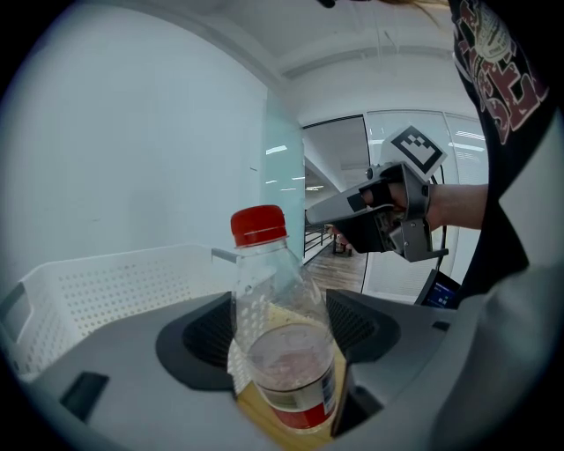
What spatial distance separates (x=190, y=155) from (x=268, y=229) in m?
0.912

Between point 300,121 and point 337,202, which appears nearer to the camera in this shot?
point 337,202

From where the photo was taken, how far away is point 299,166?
5.611 feet

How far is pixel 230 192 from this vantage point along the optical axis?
37.09 inches

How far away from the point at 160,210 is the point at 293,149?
1597 millimetres

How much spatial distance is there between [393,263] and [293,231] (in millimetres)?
1274

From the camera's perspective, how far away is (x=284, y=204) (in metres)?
1.477

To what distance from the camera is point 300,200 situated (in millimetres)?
1766

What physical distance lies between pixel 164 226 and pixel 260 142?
1077 mm

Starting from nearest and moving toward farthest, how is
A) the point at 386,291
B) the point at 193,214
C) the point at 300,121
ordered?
the point at 193,214
the point at 386,291
the point at 300,121

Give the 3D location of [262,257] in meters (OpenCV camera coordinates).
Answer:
(-0.011, 0.018, 0.073)

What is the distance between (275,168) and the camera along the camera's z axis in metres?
1.328

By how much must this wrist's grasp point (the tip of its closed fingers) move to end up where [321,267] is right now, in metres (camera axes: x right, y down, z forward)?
(0.750, 0.725, 2.300)

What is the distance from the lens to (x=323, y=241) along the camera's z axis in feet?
13.381

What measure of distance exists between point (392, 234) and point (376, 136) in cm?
190.9

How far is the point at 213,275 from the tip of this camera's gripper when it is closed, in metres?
0.226

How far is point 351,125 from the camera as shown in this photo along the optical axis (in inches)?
62.01

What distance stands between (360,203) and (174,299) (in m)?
0.421

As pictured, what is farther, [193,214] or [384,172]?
[193,214]

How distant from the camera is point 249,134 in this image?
1.029m

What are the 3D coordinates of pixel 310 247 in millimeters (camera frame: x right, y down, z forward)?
(720, 529, 3194)

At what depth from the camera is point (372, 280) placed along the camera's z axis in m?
1.381

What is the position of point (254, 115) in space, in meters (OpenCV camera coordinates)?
(-0.256, -1.054, 1.038)

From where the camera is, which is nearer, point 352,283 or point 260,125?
point 260,125

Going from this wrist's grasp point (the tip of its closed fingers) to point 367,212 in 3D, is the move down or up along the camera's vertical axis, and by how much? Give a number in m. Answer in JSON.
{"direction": "up", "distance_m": 0.071}

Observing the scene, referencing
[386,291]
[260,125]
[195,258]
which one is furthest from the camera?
[386,291]

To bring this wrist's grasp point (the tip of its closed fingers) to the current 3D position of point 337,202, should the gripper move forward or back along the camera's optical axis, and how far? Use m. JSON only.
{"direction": "forward", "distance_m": 0.039}
